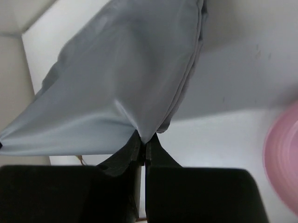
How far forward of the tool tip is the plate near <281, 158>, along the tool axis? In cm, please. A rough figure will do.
3 centimetres
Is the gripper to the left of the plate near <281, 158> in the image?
Yes
